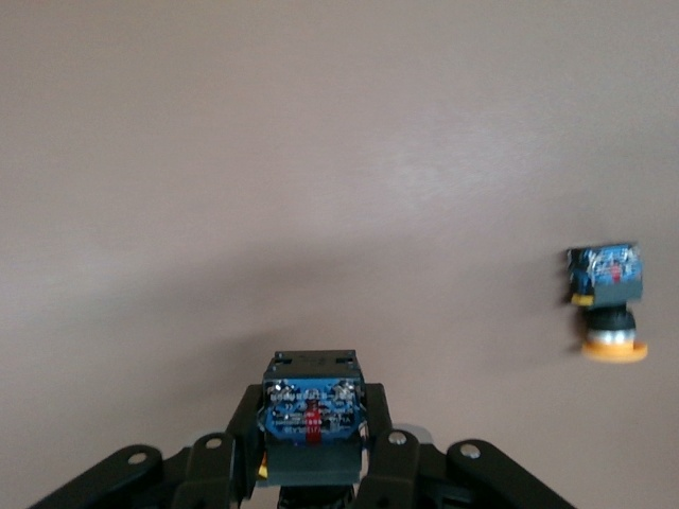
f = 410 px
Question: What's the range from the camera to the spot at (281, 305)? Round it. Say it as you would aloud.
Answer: thirty centimetres

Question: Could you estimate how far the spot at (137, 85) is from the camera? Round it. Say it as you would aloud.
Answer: twenty-nine centimetres

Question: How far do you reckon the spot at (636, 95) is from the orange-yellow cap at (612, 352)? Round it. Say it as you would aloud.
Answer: eighteen centimetres

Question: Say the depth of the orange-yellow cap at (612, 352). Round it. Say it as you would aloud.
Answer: twenty-seven centimetres

